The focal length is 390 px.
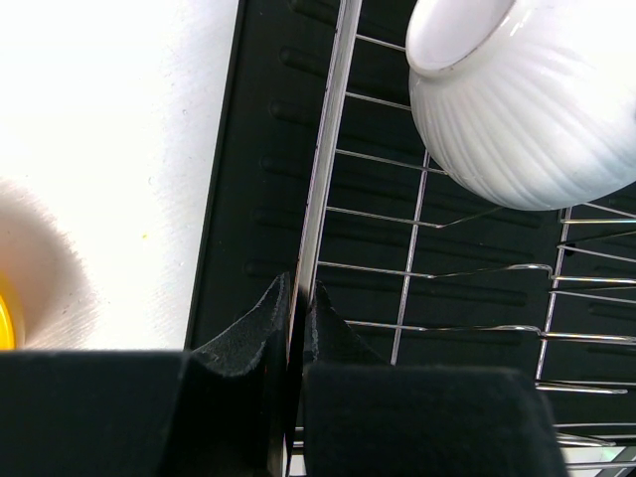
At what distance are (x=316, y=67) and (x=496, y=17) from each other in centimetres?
10.4

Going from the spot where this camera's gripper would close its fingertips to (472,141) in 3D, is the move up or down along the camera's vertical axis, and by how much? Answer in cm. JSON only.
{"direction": "up", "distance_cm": 5.8}

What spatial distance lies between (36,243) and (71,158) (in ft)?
0.167

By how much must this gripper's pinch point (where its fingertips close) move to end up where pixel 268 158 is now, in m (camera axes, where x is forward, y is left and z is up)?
(0.059, 0.020, 0.062)

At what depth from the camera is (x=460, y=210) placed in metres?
0.261

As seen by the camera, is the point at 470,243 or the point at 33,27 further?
the point at 470,243

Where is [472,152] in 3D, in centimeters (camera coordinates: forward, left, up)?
(15.8, -6.4, 3.6)

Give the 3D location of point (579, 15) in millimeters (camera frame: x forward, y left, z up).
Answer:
(122, -83, 71)

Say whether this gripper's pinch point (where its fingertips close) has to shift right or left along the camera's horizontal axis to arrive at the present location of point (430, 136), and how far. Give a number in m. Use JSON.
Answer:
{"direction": "right", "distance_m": 0.056}

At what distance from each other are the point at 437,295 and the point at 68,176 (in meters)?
0.236

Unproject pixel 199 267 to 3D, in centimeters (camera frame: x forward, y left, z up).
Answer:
(20.5, 6.2, -1.4)

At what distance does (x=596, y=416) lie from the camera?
1.028 ft

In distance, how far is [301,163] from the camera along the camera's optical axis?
21.3cm

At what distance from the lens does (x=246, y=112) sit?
0.668ft

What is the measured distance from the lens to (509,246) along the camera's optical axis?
0.896ft

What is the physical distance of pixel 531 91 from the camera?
13.5 cm

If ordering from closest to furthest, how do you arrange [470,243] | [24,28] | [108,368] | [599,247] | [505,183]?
[108,368] < [505,183] < [24,28] < [470,243] < [599,247]

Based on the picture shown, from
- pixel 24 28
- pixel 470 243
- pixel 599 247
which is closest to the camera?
pixel 24 28

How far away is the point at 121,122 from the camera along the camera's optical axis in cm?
21.8

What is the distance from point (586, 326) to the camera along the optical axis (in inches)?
11.79

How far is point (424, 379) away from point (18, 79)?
25.7cm

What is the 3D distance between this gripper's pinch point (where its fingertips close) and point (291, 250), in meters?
0.068

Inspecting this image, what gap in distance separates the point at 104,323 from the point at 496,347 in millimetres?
262

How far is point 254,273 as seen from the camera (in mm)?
212

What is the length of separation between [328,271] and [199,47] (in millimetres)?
153

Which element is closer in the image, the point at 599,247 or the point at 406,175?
the point at 406,175

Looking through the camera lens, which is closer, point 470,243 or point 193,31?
point 193,31
